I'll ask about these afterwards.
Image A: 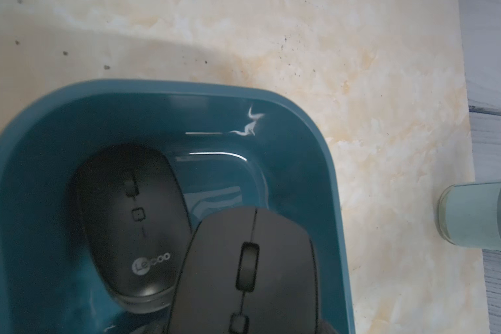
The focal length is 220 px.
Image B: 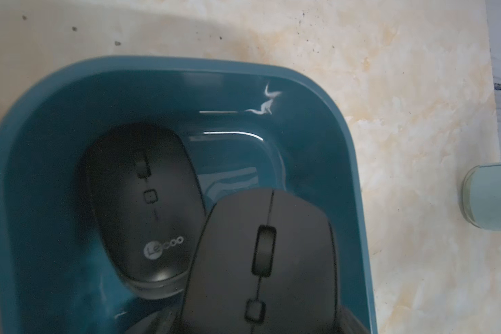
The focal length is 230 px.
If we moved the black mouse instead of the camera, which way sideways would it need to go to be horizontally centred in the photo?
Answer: right
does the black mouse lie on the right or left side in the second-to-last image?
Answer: left
